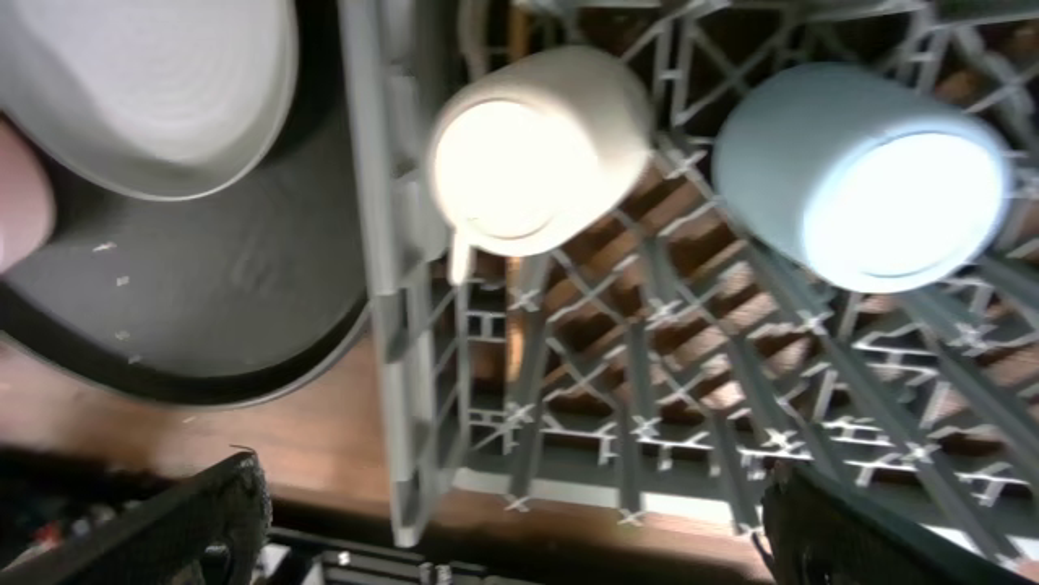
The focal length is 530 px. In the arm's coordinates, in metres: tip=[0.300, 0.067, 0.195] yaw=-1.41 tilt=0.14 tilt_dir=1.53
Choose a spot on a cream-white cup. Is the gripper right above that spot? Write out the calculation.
Cream-white cup: pixel (539, 147)
Where the gripper would land: (568, 212)
Offset right in the picture ≈ -0.007 m
Offset up in the picture ≈ 0.047 m
Picture right, in the arm's axes = (cos(yaw), sin(yaw)) = (cos(-1.41), sin(-1.41)) = (0.160, -0.987)
Picture up, in the arm's axes = (-sin(yaw), cos(yaw)) = (0.987, 0.160)
Move = offset right · picture right + offset up · picture up = -0.007 · (0.160, -0.987) + 0.047 · (0.987, 0.160) = (0.045, 0.014) m
Goal = tip + move = (0.300, 0.067) + (0.045, 0.014) = (0.345, 0.081) m
Distance to move = √(0.045² + 0.014²) = 0.047 m
Lined up (within 0.02 m)? 0.047 ≥ 0.02, so no
